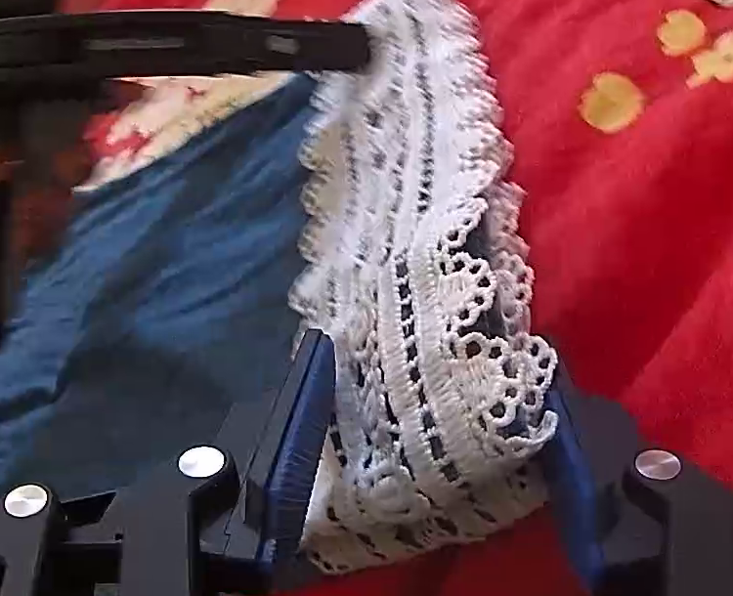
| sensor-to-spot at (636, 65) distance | 14.6cm |
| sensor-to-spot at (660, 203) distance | 12.4cm |
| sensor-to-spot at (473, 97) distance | 16.0cm |
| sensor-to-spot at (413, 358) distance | 12.4cm |
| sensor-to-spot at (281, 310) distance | 17.9cm |
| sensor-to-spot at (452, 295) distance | 12.4cm |
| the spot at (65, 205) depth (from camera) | 20.8cm |
